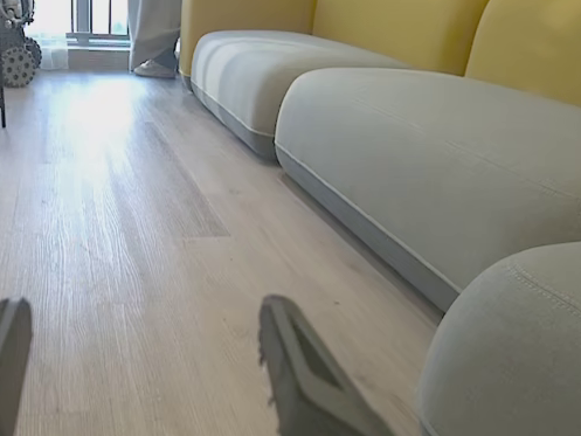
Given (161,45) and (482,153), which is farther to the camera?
(161,45)

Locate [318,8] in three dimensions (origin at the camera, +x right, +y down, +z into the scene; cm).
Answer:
(12.4, -103.6, 298.1)

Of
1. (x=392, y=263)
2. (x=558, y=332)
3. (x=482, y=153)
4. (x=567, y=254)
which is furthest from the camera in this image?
(x=392, y=263)

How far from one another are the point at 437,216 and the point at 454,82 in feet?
2.148

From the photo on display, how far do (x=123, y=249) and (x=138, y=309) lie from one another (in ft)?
0.881

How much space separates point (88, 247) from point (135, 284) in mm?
211

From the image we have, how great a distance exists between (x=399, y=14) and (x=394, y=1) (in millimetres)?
73

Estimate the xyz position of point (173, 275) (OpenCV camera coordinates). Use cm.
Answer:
(-24.8, 12.2, 120.2)

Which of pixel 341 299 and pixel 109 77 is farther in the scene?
pixel 109 77

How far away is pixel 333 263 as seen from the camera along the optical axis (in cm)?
136.9

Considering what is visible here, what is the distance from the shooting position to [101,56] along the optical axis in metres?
3.500

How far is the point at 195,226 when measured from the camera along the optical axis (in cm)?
145.6

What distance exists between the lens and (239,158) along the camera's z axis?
205.7cm

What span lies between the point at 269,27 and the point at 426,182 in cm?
204.4

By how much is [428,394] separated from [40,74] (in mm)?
3241

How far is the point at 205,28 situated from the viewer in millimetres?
2938

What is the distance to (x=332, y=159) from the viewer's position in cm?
152.0

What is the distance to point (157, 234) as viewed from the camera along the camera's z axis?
1.384 meters

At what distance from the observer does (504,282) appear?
657mm

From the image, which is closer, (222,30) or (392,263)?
(392,263)

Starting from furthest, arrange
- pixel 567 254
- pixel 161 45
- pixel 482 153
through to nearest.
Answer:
1. pixel 161 45
2. pixel 482 153
3. pixel 567 254

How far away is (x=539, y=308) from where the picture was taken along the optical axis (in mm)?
607

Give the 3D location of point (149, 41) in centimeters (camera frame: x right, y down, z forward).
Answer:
(-82.9, -104.6, 333.3)
